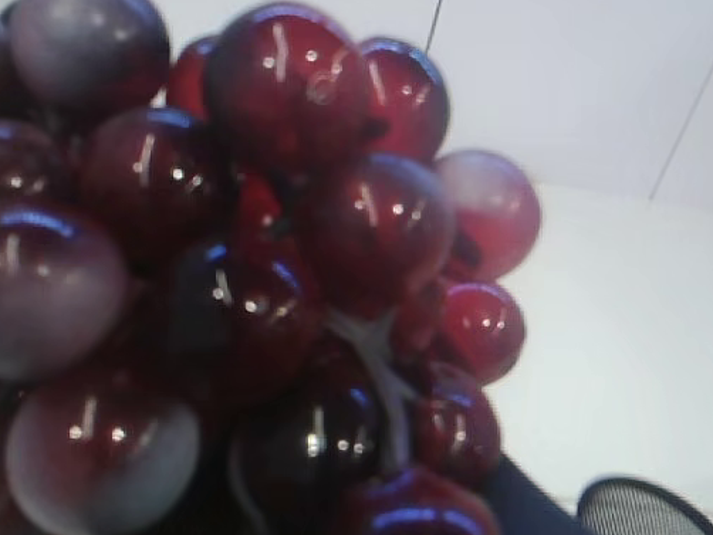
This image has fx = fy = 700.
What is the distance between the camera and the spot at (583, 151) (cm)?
100.5cm.
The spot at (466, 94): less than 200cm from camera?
Yes.
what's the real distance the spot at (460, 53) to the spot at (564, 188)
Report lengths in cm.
26.8cm.
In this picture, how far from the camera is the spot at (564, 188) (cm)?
103.8cm.
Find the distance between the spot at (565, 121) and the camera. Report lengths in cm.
97.8cm.
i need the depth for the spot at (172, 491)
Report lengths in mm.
79mm.
